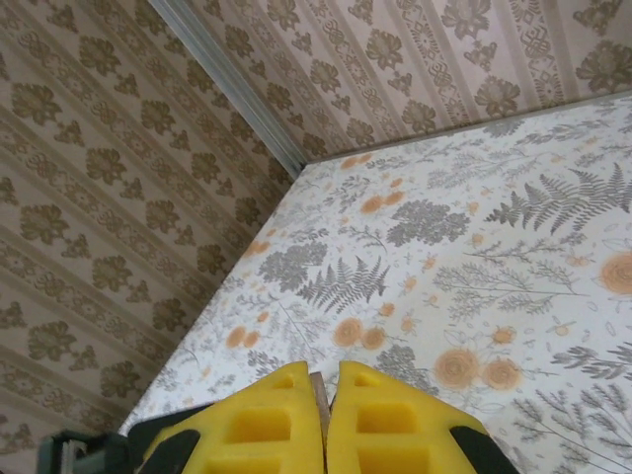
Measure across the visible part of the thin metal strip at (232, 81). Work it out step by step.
True size: about 5.6 cm
Edge pixels: (221, 90), (241, 74)
Size in pixels = sqrt((241 - 221)^2 + (90 - 74)^2) = 26 px
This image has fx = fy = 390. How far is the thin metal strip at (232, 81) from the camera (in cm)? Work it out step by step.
Distance = focal length * true size / size in pixels = 390 * 5.6 / 26 = 84.0 cm
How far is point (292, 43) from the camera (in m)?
0.713
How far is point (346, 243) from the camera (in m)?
0.608
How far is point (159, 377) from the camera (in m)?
0.660
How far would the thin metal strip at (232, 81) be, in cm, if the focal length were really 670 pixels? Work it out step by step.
Distance = focal length * true size / size in pixels = 670 * 5.6 / 26 = 144.3 cm
